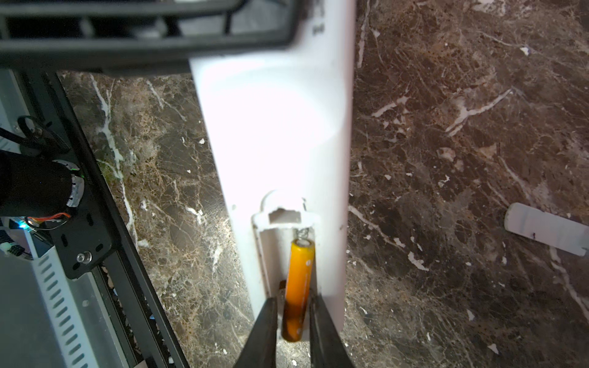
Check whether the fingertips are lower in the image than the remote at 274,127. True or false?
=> True.
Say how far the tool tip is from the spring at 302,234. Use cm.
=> About 3.6 cm.
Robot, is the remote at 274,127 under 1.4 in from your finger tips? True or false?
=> False.
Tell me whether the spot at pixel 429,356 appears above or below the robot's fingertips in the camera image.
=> Below.
